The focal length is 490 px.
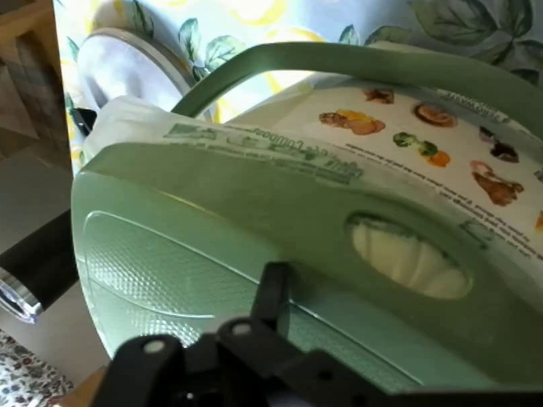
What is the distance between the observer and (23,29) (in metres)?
1.24

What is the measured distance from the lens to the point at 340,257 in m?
0.15

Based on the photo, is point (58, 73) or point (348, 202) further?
point (58, 73)

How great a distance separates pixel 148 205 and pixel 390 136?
10.0cm

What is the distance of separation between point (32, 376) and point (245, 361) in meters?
1.55

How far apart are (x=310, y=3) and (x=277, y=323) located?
26.8 cm

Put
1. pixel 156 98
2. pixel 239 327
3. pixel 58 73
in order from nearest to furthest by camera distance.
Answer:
pixel 239 327 → pixel 156 98 → pixel 58 73

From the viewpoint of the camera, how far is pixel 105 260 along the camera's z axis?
215mm

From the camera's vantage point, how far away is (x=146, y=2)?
43.4 cm

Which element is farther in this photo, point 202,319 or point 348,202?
point 202,319

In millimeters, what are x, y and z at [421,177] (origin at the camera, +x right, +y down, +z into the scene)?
(57, -10, 180)

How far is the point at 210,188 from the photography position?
0.583 feet

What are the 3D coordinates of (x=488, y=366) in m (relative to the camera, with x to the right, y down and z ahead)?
(0.063, 0.047, 0.134)

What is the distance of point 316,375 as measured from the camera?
9.0 centimetres

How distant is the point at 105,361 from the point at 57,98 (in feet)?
2.49

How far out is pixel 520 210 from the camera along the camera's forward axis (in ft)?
0.59

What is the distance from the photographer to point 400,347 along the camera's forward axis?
0.14 metres

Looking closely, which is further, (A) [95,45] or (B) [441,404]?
(A) [95,45]

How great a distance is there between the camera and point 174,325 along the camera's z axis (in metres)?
0.20

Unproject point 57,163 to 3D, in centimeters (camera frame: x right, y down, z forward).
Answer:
(-62.4, -11.7, 154.0)

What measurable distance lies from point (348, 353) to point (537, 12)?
0.723ft

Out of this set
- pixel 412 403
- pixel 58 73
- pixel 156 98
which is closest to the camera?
pixel 412 403
